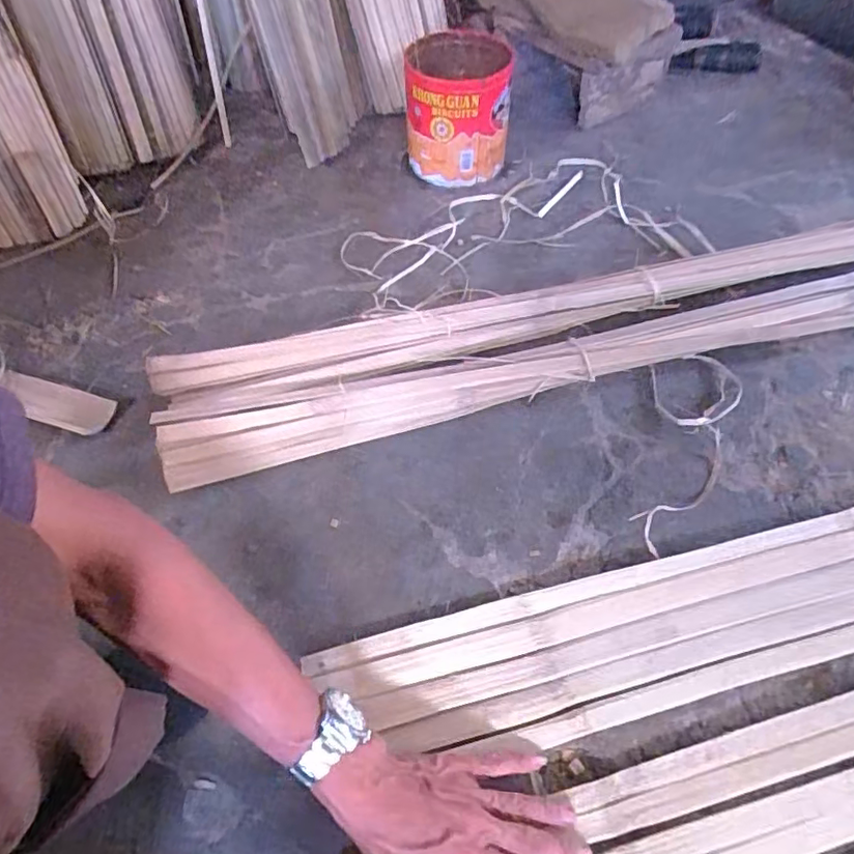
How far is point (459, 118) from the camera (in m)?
0.777
